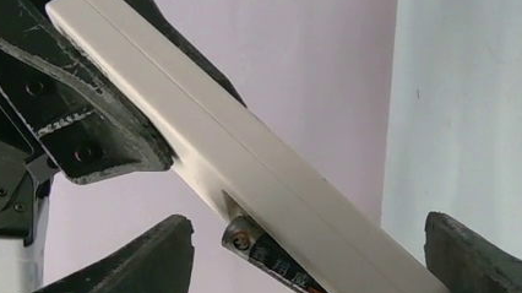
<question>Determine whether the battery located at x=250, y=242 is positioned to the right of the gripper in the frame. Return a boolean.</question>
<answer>False</answer>
